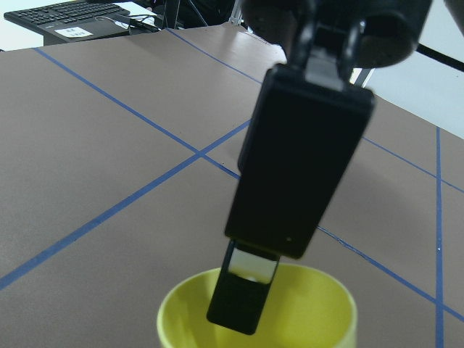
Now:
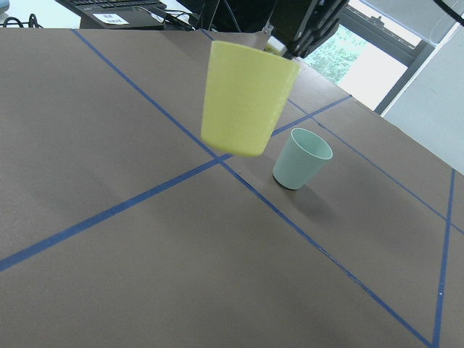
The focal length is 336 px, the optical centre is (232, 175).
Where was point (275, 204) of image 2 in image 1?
hidden
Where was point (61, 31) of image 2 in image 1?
[24, 52]
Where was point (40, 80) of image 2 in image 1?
[7, 104]
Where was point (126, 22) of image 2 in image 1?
[90, 33]
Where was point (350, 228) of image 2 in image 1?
[341, 200]
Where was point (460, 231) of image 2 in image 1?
[452, 186]
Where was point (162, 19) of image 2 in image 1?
[126, 26]
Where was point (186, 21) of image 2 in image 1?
[152, 23]
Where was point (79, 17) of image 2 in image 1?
[41, 36]
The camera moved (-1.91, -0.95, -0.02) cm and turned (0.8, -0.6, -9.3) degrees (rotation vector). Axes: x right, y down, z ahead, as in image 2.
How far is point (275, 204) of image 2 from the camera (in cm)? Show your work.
In image 1: hidden, so can't triangulate
Depth by eye: about 52.4 cm
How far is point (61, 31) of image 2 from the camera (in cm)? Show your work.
In image 1: (24, 52)
Lens distortion: small
Corrected for the turn = (24, 52) rotated by (-0.8, 0.6, 9.3) degrees = (52, 27)
Parallax in x = 52 - 61 = -9 px, too small to triangulate
Depth by eye: about 61.6 cm
